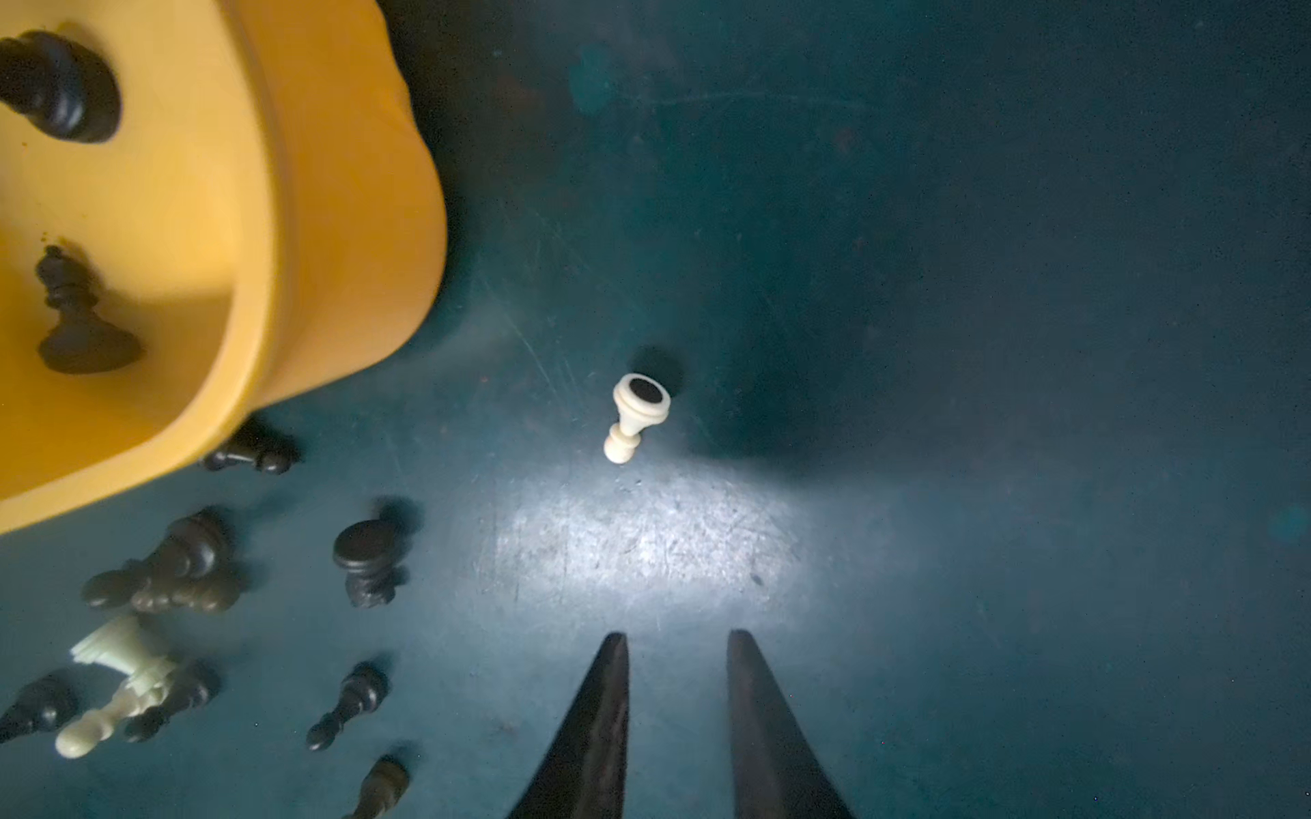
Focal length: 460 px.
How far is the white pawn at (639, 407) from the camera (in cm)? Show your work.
Physical size ≈ 2.5 cm
Edges: (631, 458), (645, 376)
Size in pixels = √((645 - 631)² + (458 - 376)²) = 83 px
Distance = focal length × physical size / size in pixels = 460 × 2.5 / 83 = 13.9 cm
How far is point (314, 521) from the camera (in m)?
0.165
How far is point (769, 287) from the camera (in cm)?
12.7
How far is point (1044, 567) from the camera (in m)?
0.133
